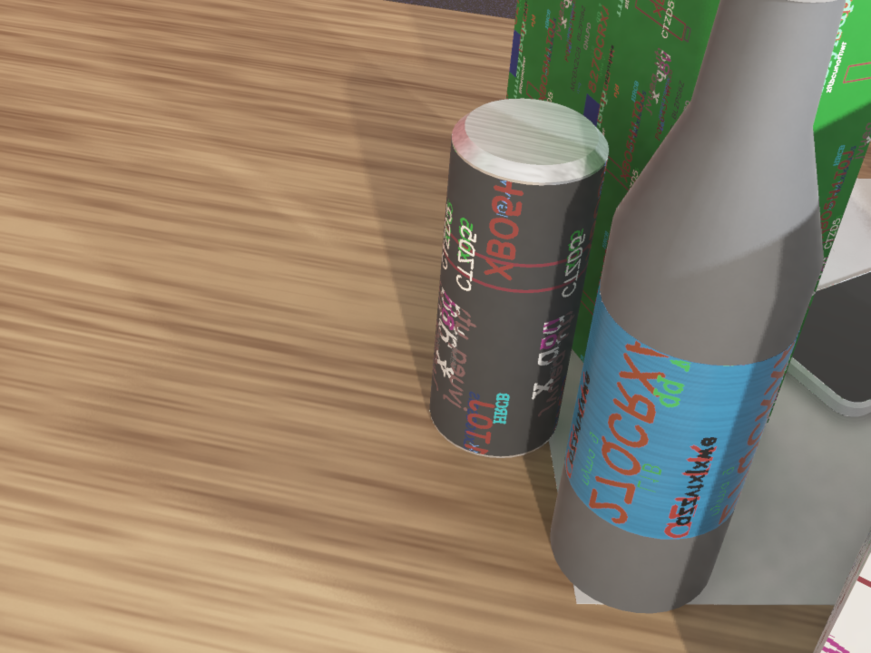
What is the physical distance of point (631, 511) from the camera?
1.117 ft

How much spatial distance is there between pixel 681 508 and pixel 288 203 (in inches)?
11.62

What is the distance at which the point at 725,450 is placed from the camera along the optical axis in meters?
0.322

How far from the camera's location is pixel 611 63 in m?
0.399

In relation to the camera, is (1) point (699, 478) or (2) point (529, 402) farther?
(2) point (529, 402)

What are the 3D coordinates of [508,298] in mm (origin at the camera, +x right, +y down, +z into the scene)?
(25, -10, 368)

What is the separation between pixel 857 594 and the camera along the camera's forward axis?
0.830 feet

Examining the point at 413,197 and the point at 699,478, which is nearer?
the point at 699,478

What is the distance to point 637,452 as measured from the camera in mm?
326

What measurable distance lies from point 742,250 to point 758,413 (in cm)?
6.3

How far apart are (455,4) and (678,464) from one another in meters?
2.607

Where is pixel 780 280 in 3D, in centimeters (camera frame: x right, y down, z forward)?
(9.2, -1.2, 28.4)

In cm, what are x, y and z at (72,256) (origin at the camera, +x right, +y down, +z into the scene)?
(-17.4, -3.4, 50.9)

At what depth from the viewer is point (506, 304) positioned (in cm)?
37.0

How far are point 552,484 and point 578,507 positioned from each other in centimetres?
5.6

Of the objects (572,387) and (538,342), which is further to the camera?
(572,387)

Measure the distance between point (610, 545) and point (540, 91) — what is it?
0.654 ft

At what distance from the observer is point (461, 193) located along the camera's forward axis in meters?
0.356

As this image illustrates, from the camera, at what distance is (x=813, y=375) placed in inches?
18.21

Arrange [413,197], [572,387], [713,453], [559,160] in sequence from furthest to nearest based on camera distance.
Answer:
[413,197], [572,387], [559,160], [713,453]

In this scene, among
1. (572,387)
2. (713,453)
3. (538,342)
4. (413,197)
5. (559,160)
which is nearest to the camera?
(713,453)

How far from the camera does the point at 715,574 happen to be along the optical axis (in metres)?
0.386

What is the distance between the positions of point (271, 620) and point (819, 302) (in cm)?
29.9
